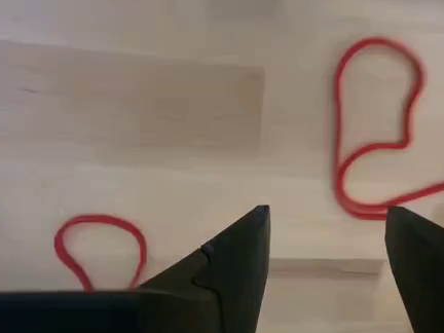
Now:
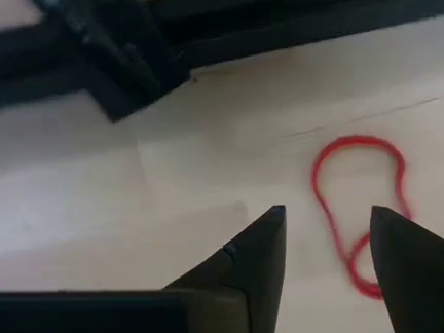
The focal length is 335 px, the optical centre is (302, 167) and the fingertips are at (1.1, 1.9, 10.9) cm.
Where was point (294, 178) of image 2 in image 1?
[321, 62]
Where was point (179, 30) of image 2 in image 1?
out of view
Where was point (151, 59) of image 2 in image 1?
out of view
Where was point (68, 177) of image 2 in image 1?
out of view
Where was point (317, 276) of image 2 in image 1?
[304, 178]
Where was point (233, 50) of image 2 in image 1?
out of view
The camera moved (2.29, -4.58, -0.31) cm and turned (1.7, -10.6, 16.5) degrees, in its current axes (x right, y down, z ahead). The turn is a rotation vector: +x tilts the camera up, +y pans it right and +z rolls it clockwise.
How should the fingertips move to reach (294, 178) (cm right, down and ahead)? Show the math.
Same point in image 1: (321, 62)
Lens distortion: small
Without the rotation = (321, 62) rotated by (-1.7, 10.6, -16.5) degrees = (353, 61)
Shift in y = 61 - 178 = -117 px
Pixels from centre = 61 - 167 = -106 px
Depth = (focal length * move down - pixels from centre * move ahead) / shift = (335 * (-4.58) - (-106) * (-0.31)) / (-117) = (-1534.3 - 32.86) / (-117) = -1567.16 / (-117) = 13.4 cm
Right of the camera = (x - centre x) * depth / focal length = (294 - 302) * 13.4 / 335 = -0.3 cm
Down from the camera = (y - centre y) * depth / focal length = (178 - 167) * 13.4 / 335 = 0.4 cm
Offset = (right, down, depth) - fingertips = (-0.3, 0.4, 13.4) - (1.1, 1.9, 10.9) = (-1.4, -1.5, 2.5) cm
Between the fingers? no
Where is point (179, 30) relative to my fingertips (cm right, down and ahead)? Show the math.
Same point in image 1: out of view, so can't triangulate
Depth ≈ 9.2 cm
Right of the camera = (x - centre x) * depth / focal length = (179 - 302) * 9.2 / 335 = -3.4 cm
Down from the camera = (y - centre y) * depth / focal length = (30 - 167) * 9.2 / 335 = -3.8 cm
Offset = (right, down, depth) - fingertips = (-3.4, -3.8, 9.2) - (1.1, 1.9, 10.9) = (-4.5, -5.7, -1.7) cm
Between the fingers? no
